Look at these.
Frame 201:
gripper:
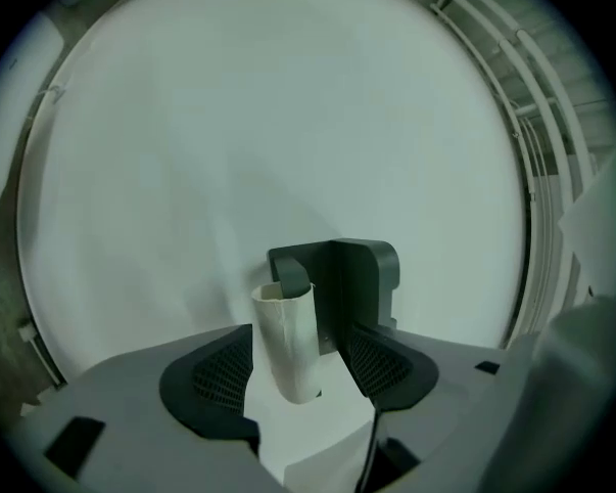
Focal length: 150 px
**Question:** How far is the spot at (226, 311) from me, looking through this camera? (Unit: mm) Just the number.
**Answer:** 174

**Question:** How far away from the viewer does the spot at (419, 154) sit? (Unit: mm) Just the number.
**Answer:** 209

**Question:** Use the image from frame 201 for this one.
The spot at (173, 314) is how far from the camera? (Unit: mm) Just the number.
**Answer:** 159

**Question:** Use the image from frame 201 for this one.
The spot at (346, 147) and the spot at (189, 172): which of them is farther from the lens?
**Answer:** spot at (346, 147)

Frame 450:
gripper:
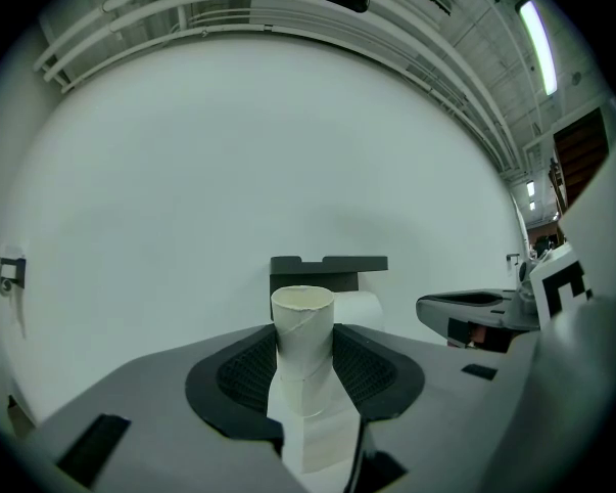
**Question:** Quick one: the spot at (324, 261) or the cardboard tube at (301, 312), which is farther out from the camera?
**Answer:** spot at (324, 261)

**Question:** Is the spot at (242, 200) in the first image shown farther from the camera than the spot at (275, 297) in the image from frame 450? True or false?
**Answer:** True

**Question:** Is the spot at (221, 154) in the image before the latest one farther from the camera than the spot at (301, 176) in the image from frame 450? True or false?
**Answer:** False

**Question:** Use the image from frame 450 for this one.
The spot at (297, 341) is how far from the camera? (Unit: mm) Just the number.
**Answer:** 95

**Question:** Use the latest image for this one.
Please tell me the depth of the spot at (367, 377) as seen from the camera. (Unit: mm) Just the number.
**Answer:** 68

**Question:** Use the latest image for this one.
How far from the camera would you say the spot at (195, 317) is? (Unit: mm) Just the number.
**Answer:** 210

